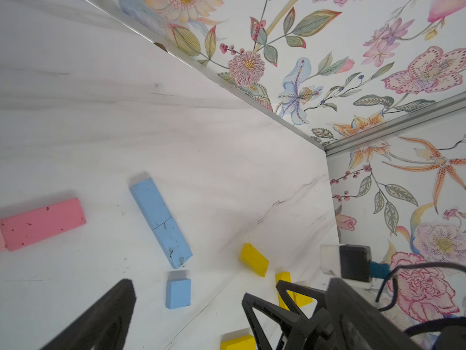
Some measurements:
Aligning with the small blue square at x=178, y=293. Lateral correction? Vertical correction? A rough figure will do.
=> The move is 70 millimetres left and 160 millimetres down.
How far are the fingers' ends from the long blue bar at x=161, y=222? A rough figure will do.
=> Something like 201 millimetres.
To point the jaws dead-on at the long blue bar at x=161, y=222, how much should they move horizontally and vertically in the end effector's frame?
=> To center the long blue bar at x=161, y=222 on the tool axis, the gripper moves 95 millimetres left and 87 millimetres down.
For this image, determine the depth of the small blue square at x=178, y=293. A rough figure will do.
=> I'd say 266 millimetres.
